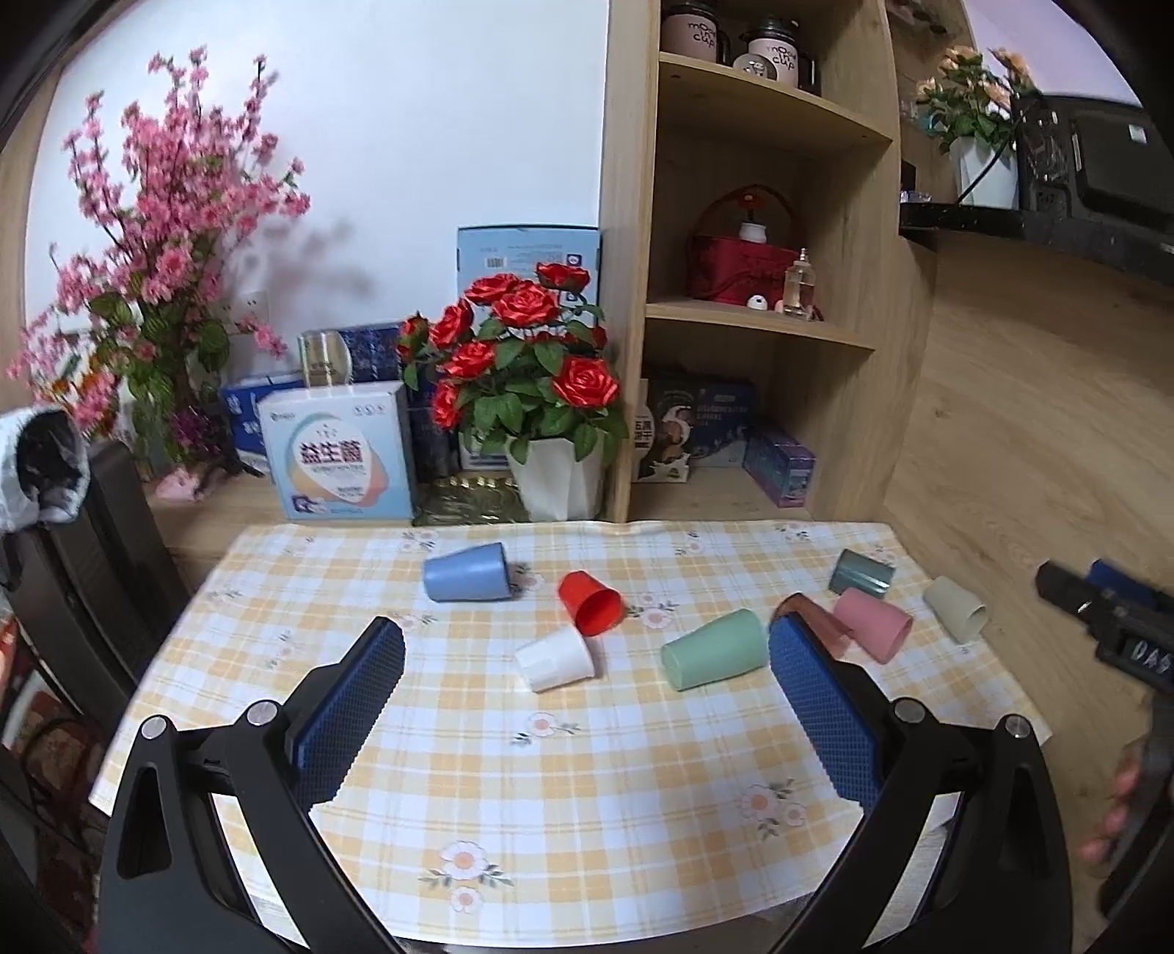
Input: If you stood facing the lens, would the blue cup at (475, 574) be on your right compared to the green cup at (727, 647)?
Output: yes
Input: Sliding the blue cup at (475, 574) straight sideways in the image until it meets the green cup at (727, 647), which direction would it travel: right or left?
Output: right
